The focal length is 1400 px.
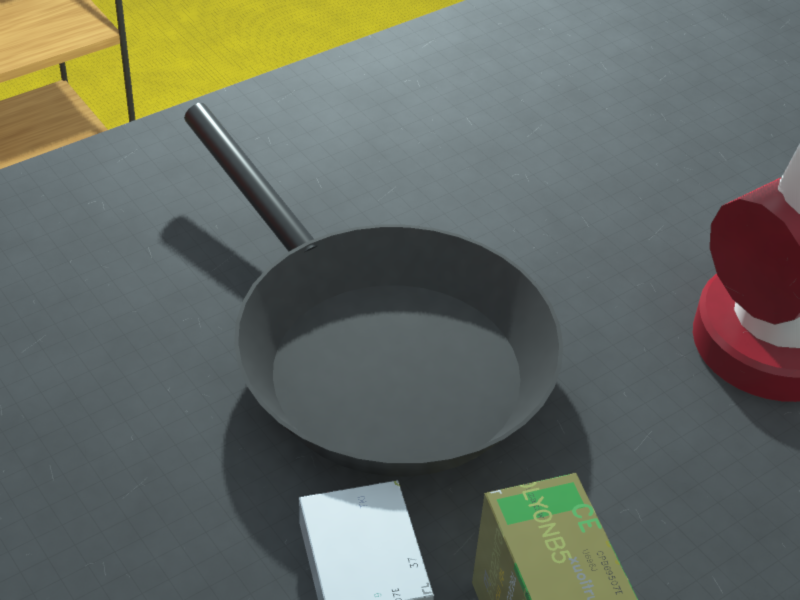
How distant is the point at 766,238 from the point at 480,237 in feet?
0.886

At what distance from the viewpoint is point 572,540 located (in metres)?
0.832

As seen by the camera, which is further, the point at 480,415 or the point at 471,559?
the point at 480,415

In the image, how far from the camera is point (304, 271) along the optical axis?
1.085m

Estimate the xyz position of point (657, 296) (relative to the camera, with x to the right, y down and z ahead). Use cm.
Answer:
(20.7, -0.3, 112.4)

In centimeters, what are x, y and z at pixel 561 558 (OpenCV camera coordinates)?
(9.5, 15.2, 82.2)

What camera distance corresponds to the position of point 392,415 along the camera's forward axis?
40.09 inches

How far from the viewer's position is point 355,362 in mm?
1054

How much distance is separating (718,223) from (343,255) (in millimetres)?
290

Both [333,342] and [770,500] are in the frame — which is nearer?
[770,500]

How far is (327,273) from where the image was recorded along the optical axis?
1.096 m

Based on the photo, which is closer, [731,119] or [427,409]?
[427,409]

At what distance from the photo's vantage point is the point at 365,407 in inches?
40.26

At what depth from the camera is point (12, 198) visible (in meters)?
1.174

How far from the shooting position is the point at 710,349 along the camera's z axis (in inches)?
41.61

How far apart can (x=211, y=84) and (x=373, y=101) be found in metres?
1.579

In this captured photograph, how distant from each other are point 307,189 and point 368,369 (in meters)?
0.217
